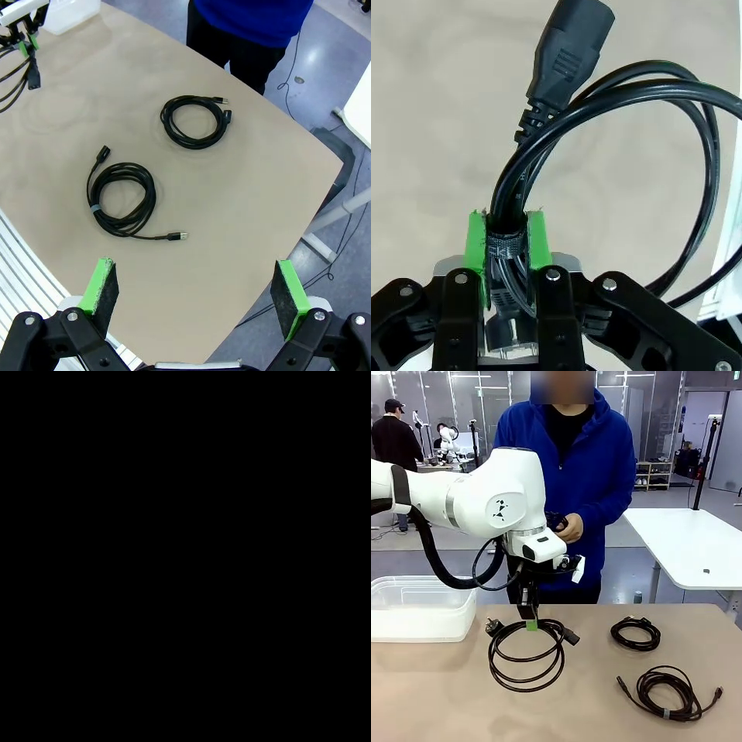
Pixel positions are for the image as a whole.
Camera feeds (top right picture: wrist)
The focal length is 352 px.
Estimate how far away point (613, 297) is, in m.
0.09
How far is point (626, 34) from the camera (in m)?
0.28
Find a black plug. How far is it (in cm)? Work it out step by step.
Pixel: (569, 47)
Edges: (534, 61), (584, 81)
Size in pixels = √((584 − 534)² + (81 − 61)²) = 54 px
Physical size ≈ 2.0 cm
Distance = focal length × physical size ÷ size in pixels = 352 × 2.0 ÷ 54 = 13.0 cm
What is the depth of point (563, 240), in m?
0.35
